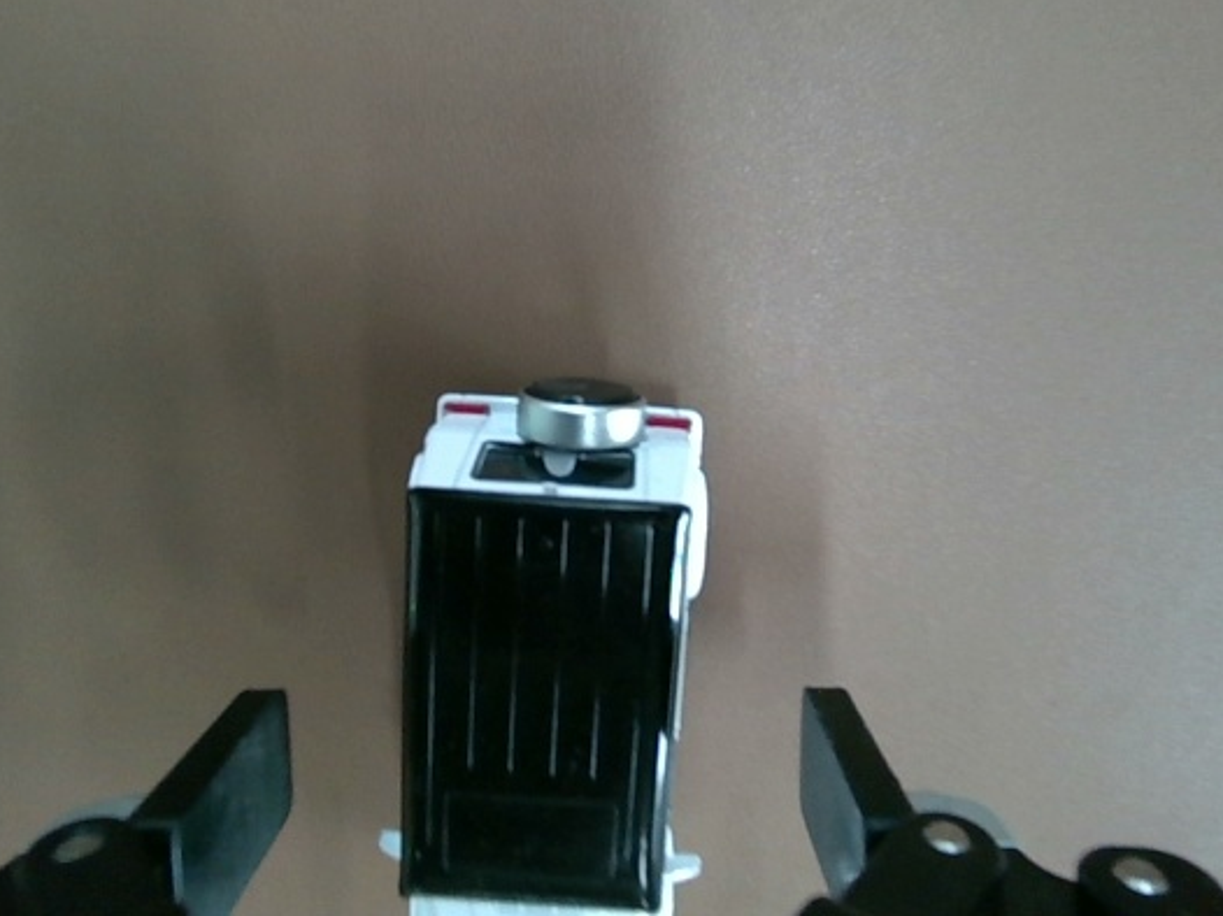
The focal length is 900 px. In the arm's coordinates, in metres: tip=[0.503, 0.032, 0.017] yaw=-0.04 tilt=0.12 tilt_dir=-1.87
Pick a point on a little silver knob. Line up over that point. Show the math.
Little silver knob: at (582, 414)
Where the gripper would land: (545, 708)
Error right in the picture ≈ 0.009 m
Error up in the picture ≈ 0.058 m
Picture right, in the arm's axes = (cos(yaw), sin(yaw)) = (cos(-0.04), sin(-0.04)) = (0.999, -0.040)
Picture up, in the arm's axes = (-sin(yaw), cos(yaw)) = (0.040, 0.999)
Move = error right * picture right + error up * picture up = 0.009 * (0.999, -0.040) + 0.058 * (0.040, 0.999) = (0.011, 0.058) m
Target = tip + move = (0.503, 0.032) + (0.011, 0.058) = (0.514, 0.090) m
Length of the move = sqrt(0.011^2 + 0.058^2) = 0.059 m
Already lined up (within 0.02 m)? 0.059 >= 0.02, so no
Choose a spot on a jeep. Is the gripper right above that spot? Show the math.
Jeep: at (549, 673)
Where the gripper would land: (545, 708)
Error right in the picture ≈ 0.004 m
Error up in the picture ≈ 0.023 m
Picture right, in the arm's axes = (cos(yaw), sin(yaw)) = (cos(-0.04), sin(-0.04)) = (0.999, -0.040)
Picture up, in the arm's axes = (-sin(yaw), cos(yaw)) = (0.040, 0.999)
Move = error right * picture right + error up * picture up = 0.004 * (0.999, -0.040) + 0.023 * (0.040, 0.999) = (0.005, 0.023) m
Target = tip + move = (0.503, 0.032) + (0.005, 0.023) = (0.508, 0.055) m
Length of the move = sqrt(0.005^2 + 0.023^2) = 0.024 m
Lined up (within 0.02 m)? 0.024 >= 0.02, so no
